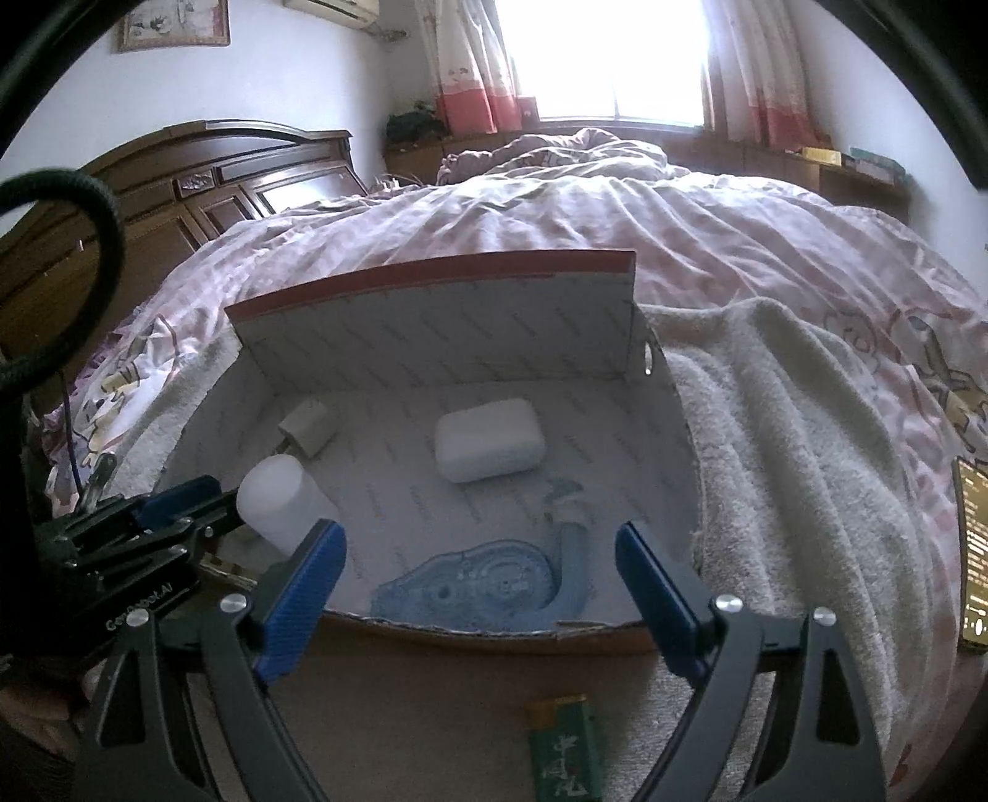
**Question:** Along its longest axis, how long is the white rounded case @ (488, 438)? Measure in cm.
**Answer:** 5.6 centimetres.

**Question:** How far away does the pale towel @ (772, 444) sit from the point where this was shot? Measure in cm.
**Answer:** 16.4 centimetres.

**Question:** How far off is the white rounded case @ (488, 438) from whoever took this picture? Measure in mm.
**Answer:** 189 millimetres.

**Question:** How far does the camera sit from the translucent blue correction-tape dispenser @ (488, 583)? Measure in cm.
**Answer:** 14.4 centimetres.

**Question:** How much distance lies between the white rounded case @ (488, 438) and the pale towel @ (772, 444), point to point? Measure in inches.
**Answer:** 6.4 inches.

